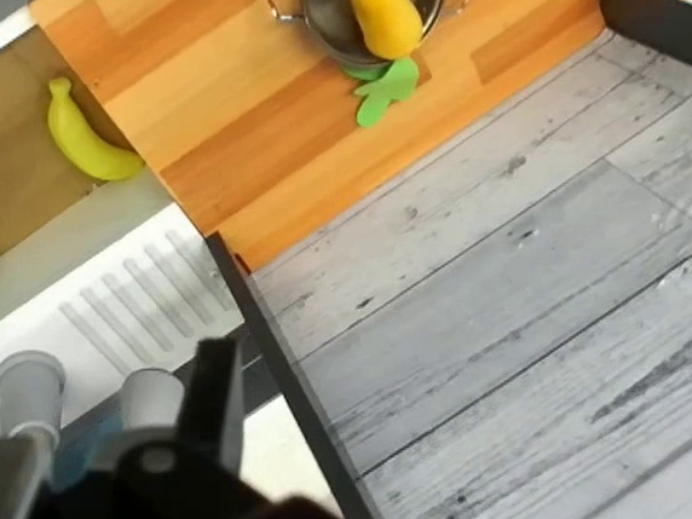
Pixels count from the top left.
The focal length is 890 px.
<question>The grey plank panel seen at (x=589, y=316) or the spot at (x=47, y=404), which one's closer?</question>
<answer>The grey plank panel seen at (x=589, y=316).</answer>
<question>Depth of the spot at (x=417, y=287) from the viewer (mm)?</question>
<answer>Around 554 mm.</answer>
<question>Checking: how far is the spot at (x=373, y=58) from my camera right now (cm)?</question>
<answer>Around 58.2 cm.</answer>
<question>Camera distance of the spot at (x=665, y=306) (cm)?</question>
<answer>Around 45.1 cm.</answer>
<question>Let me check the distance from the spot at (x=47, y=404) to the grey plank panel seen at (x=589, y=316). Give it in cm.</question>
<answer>Around 35.4 cm.</answer>
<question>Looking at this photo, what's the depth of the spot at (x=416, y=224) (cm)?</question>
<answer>Around 60.1 cm.</answer>
